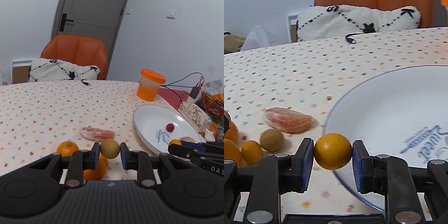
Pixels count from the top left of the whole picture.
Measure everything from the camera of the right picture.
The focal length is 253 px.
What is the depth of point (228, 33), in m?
1.842
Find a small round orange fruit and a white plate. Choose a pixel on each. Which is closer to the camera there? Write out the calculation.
Small round orange fruit: pixel (332, 151), depth: about 12.6 cm
White plate: pixel (395, 104), depth: about 28.4 cm
Comparison: 12.6 < 28.4
Answer: small round orange fruit
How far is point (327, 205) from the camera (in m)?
0.199
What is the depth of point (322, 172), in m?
0.234
